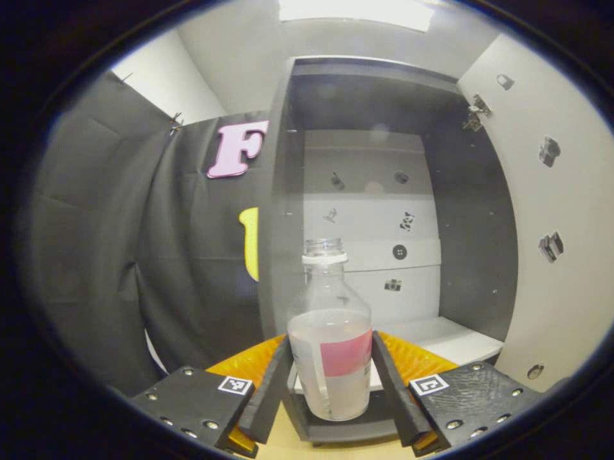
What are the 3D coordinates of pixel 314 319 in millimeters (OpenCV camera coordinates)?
(3, 59, 109)

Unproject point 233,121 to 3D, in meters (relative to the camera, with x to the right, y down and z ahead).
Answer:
(-0.392, -0.624, 0.867)

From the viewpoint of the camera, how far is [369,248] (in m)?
0.46

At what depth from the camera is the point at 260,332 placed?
63.4 cm

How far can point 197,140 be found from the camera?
843mm

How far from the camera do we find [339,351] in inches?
4.00

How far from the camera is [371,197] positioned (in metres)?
0.46

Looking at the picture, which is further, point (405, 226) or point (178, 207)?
point (178, 207)

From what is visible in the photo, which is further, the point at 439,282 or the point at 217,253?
the point at 217,253

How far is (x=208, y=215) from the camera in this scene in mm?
729

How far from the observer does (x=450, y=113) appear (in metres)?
0.30

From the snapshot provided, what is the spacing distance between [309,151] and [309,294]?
18.09 inches

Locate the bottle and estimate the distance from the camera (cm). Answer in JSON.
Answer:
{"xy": [329, 348], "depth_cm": 10.2}

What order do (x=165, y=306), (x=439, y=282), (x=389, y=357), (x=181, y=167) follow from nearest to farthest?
(x=389, y=357) < (x=439, y=282) < (x=165, y=306) < (x=181, y=167)

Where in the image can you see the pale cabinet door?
(563,243)

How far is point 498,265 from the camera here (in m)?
0.22

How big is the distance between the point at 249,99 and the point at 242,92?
174 millimetres

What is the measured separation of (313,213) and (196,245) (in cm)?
51.0

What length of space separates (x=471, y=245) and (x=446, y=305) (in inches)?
7.29
